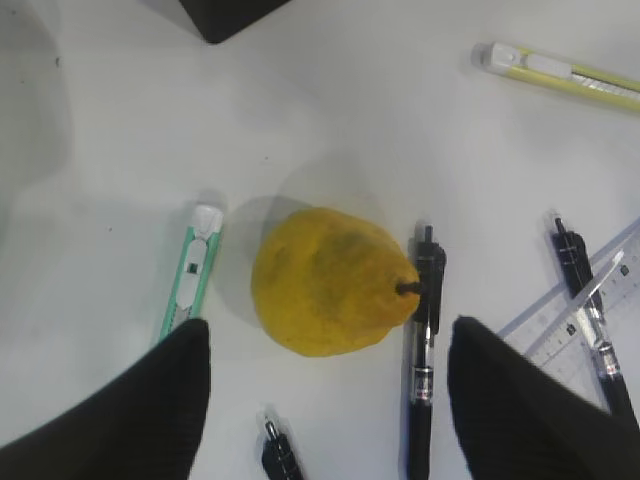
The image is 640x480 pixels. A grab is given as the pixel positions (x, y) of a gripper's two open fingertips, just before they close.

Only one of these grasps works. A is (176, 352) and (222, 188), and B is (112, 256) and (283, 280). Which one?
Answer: A

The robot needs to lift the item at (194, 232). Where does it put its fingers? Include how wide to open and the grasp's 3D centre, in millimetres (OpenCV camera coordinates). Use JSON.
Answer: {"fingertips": [[179, 343], [204, 192]], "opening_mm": 76, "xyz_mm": [-64, 22, 246]}

